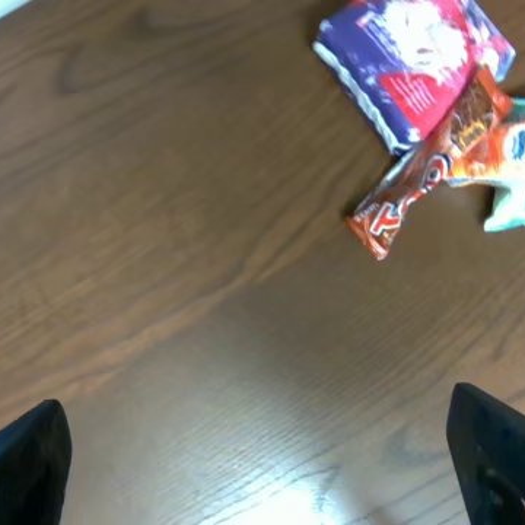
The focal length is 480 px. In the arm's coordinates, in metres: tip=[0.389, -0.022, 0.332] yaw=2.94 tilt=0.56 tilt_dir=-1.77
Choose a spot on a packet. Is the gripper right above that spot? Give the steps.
Packet: pixel (481, 107)
Spot straight below the gripper: (248, 346)
Offset right in the picture ≈ 0.193 m
Offset up in the picture ≈ 0.200 m
Picture right, in the arm's axes = (cos(yaw), sin(yaw)) = (cos(2.94), sin(2.94)) = (-0.980, 0.200)
Picture up, in the arm's axes = (-sin(yaw), cos(yaw)) = (-0.200, -0.980)
Move = offset right × picture right + offset up × picture up = 0.193 × (-0.980, 0.200) + 0.200 × (-0.200, -0.980) = (-0.229, -0.157) m
Target = tip + move = (0.389, -0.022) + (-0.229, -0.157) = (0.160, -0.179) m
Distance to move = √((-0.229)² + (-0.157)²) = 0.278 m
Lined up (within 0.02 m)? 0.278 ≥ 0.02, so no
